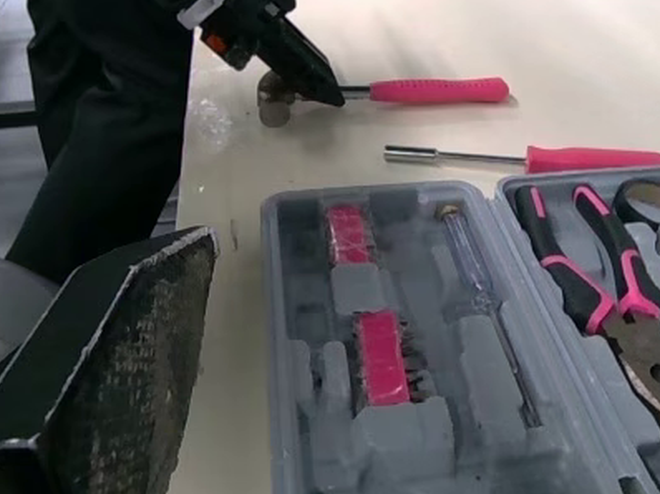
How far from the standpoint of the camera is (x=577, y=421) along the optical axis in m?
0.24

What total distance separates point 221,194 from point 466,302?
6.53 inches

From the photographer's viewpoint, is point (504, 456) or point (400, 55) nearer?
point (504, 456)

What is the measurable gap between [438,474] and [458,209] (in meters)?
0.14

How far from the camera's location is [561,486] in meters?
0.24

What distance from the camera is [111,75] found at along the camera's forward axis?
879mm

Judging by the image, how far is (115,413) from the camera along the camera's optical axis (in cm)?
6.8

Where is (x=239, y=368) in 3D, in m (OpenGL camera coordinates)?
(-0.040, -0.053, -0.298)

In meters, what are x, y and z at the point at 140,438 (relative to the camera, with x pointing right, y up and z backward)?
(-0.020, -0.020, -0.073)

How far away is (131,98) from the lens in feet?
2.88

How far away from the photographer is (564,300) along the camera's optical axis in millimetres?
294

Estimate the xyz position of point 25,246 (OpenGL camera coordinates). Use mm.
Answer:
(-389, 3, -868)

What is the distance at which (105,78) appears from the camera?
899 mm

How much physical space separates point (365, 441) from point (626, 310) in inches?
5.14

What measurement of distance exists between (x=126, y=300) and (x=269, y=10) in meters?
0.37

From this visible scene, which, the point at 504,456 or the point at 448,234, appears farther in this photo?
the point at 448,234

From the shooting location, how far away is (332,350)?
27.5cm

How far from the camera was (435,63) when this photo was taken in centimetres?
52.8

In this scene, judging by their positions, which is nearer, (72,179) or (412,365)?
(412,365)

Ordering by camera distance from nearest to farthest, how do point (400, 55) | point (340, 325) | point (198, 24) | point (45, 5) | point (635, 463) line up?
point (635, 463)
point (340, 325)
point (198, 24)
point (400, 55)
point (45, 5)

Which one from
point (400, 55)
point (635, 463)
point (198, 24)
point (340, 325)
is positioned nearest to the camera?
point (635, 463)

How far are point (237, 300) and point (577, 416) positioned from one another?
0.545ft

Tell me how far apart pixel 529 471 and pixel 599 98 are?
1.142 feet
